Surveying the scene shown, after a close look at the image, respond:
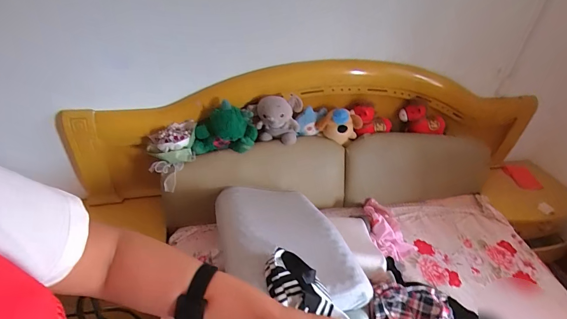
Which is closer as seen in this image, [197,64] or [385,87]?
[197,64]

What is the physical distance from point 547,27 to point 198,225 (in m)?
1.755

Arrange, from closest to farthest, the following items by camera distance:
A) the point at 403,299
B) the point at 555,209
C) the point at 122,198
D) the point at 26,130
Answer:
1. the point at 403,299
2. the point at 26,130
3. the point at 122,198
4. the point at 555,209

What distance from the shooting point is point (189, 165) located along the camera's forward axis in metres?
1.429

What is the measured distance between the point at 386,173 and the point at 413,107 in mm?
323

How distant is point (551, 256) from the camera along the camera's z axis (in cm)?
173.1

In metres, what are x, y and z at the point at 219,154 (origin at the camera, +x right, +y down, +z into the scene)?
(-0.286, -0.021, 1.395)

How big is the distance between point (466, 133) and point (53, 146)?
1.800 metres

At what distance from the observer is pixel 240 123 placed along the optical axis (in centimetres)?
119.3

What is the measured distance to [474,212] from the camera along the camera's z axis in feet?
4.817

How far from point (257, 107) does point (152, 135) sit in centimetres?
40.6

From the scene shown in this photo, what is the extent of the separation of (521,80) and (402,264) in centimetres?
114.1

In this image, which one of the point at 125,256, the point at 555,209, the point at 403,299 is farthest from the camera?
the point at 555,209

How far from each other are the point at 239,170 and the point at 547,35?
1523 millimetres

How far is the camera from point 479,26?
53.53 inches

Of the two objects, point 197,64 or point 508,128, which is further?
point 508,128

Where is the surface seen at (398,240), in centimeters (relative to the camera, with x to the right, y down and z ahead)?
(45.1, 31.5, 123.3)

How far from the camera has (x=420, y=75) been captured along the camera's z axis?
141.8 cm

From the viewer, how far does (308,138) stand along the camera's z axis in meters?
1.337

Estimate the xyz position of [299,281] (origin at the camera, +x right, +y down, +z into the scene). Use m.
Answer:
(0.039, 0.300, 0.777)

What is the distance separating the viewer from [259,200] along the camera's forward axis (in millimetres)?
1154

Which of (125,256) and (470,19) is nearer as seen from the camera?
(125,256)

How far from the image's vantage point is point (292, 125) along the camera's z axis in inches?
48.63
